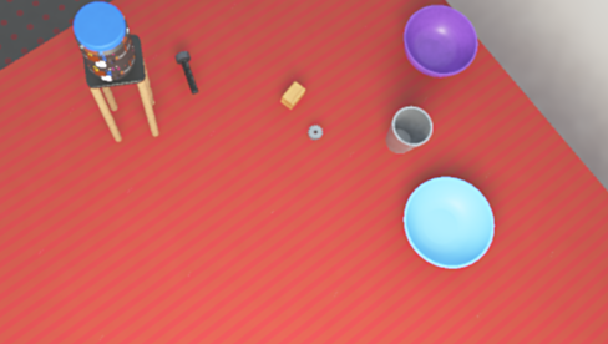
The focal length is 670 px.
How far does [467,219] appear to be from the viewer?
53.02 inches

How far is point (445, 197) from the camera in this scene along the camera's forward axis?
1.350 meters

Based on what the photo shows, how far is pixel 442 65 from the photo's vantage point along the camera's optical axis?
142.6 centimetres

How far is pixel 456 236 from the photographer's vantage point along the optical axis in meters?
1.342

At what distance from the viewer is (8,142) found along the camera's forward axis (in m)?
1.272

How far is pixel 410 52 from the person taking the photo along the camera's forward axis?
1.415 metres

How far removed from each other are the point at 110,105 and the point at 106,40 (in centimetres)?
39.0

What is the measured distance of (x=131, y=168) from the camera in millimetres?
1292

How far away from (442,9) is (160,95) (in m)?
0.604

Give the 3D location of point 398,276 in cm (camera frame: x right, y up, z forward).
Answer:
(18.2, -20.2, 131.1)

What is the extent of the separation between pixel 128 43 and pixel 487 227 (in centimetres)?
76.3

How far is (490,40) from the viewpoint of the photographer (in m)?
2.043

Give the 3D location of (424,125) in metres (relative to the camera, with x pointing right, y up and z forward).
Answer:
(0.232, 0.090, 1.316)

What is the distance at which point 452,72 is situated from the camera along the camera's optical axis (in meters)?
1.361

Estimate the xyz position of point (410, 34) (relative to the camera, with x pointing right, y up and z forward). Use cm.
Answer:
(22.1, 28.6, 141.5)
